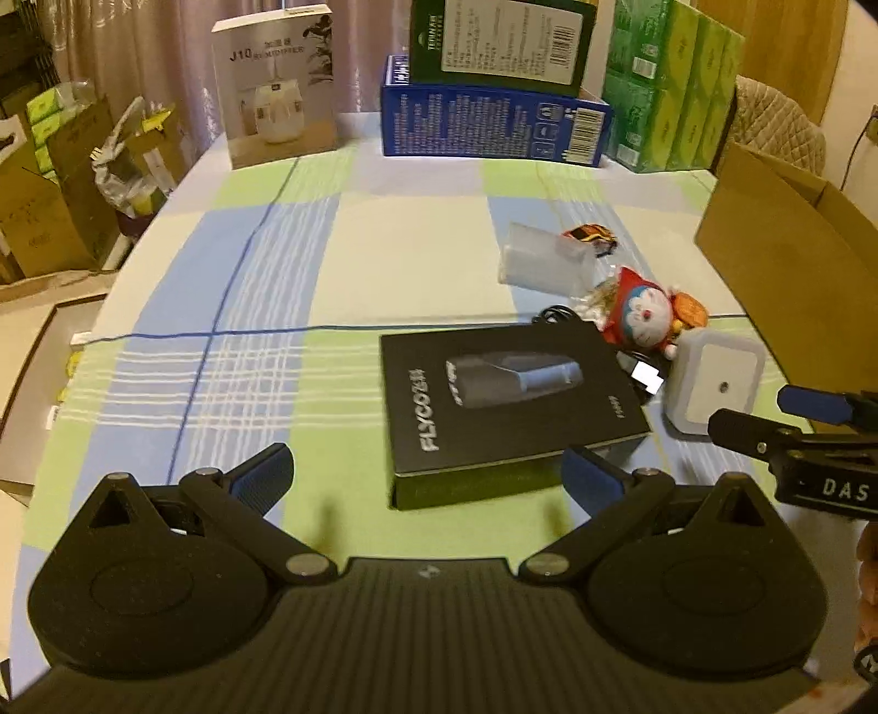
To tow the white humidifier box located at [276, 88] toward the nearer side edge of the picture, do you pull it left?
[A] no
[B] yes
[B]
To centre the toy car located at [593, 238] in the frame, would a right or left pan of the camera help?
[A] left
[B] right
[B]
Comparing closeness to the camera, which of these claims is accurate: the white square night light located at [716, 384] is nearer or the toy car located at [593, 238] is nearer?
[A] the toy car is nearer
[B] the white square night light is nearer
[B]
